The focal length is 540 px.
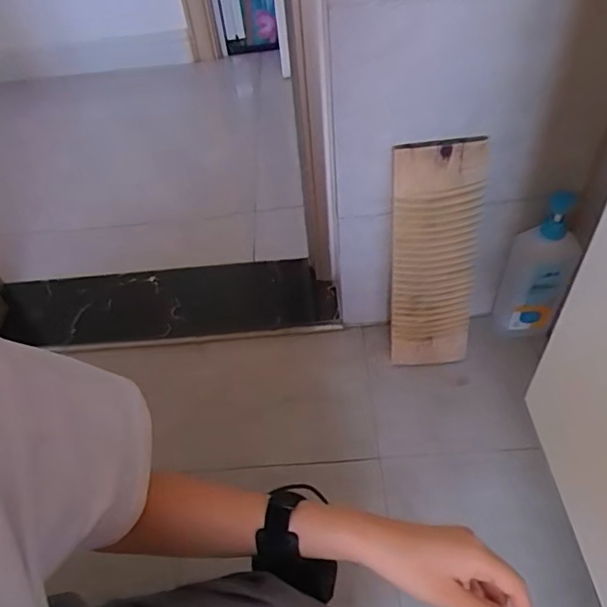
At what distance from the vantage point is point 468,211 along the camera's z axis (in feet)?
2.53

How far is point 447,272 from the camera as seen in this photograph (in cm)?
84.0

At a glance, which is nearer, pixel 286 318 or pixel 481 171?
pixel 481 171

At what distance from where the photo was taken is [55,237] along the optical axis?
49.44 inches

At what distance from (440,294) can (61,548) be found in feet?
2.18

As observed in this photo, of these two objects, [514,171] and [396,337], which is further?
[396,337]

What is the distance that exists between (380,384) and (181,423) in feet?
1.10

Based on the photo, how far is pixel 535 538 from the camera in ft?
2.47

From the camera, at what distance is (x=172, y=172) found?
1505 millimetres

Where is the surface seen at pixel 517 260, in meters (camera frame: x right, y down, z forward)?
(0.346, -0.070, 0.872)

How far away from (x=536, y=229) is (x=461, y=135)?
20.4cm

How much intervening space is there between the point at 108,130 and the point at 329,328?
0.96 metres

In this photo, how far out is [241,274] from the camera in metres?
1.11

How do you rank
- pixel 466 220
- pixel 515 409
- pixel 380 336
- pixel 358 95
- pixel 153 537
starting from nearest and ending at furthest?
pixel 153 537 → pixel 358 95 → pixel 466 220 → pixel 515 409 → pixel 380 336

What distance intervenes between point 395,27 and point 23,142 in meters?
1.32

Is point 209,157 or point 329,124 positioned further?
point 209,157

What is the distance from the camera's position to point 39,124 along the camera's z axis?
156.3cm

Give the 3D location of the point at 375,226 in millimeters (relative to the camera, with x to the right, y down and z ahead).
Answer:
(111, -119, 835)

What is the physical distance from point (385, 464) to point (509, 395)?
0.758 feet

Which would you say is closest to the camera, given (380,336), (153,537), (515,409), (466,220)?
(153,537)

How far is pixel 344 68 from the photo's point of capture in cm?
68.6

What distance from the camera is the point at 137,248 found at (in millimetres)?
1262

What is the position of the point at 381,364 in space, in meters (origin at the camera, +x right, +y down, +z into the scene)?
(0.135, 0.106, 0.935)
